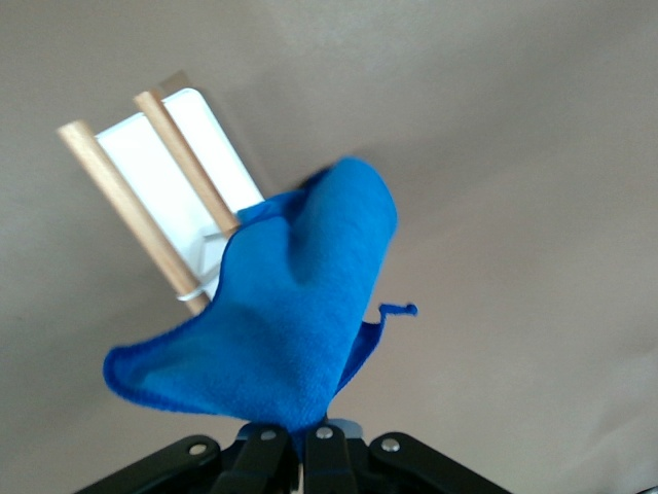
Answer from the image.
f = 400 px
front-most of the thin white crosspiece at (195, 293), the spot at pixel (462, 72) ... The thin white crosspiece at (195, 293)
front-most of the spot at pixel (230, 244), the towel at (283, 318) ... The towel at (283, 318)
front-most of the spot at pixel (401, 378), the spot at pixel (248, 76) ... The spot at pixel (248, 76)
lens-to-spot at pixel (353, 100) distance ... 38.3 centimetres
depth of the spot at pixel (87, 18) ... 31.2 centimetres
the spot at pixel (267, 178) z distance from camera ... 38.2 centimetres
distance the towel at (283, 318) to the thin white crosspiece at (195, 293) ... 13.6 centimetres
